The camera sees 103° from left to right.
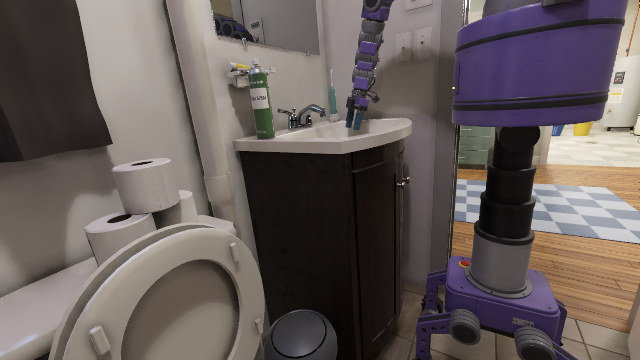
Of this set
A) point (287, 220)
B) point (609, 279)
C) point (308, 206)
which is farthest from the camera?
point (609, 279)

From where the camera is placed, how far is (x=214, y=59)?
2.678 feet

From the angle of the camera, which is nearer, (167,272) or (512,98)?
(167,272)

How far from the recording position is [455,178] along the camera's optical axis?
1.24m

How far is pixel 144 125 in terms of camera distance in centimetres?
66.3

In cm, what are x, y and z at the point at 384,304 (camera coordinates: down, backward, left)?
(48.5, -100.1, -25.1)

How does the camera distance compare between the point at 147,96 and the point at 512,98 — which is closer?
the point at 512,98

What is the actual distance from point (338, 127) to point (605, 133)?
6659 mm

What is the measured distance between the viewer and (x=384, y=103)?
127.5 centimetres

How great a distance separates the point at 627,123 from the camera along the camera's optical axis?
494.6 centimetres

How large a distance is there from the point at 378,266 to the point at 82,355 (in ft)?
2.59

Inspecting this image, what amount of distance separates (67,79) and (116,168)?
192 mm

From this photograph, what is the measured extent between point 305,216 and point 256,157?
26.6 cm

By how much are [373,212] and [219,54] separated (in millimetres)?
717

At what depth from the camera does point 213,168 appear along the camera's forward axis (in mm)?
757

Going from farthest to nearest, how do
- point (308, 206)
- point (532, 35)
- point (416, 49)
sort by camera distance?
point (416, 49) > point (308, 206) > point (532, 35)

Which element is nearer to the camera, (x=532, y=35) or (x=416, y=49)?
(x=532, y=35)

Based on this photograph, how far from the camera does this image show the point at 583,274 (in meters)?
1.44

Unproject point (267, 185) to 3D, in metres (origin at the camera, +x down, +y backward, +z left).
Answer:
(0.019, -0.902, 0.184)

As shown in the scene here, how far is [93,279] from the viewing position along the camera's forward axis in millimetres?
379

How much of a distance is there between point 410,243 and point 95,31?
1.48m

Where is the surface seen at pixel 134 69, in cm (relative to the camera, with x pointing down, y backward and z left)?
(-27.3, -63.4, 45.7)

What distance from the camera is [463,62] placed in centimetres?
69.9
